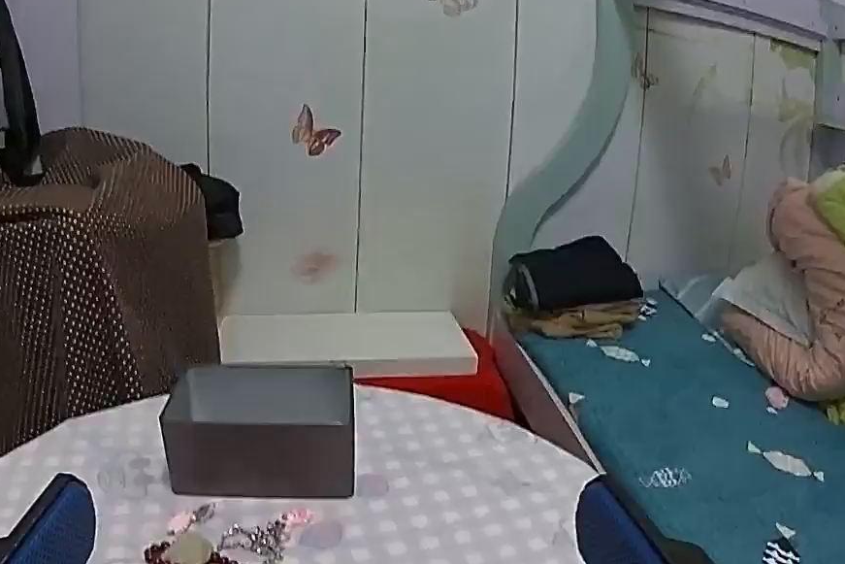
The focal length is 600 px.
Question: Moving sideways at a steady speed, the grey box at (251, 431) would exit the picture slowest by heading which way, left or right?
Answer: right

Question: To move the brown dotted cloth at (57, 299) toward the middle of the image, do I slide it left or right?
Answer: right

